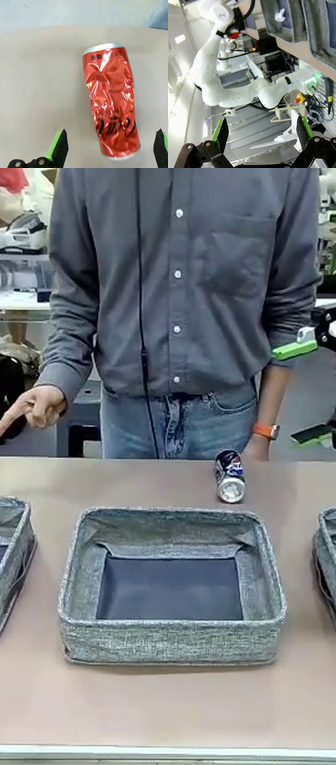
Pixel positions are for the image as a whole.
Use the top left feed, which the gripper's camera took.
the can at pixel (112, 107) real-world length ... 12.7 centimeters.
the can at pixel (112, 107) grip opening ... 5.0 centimeters.
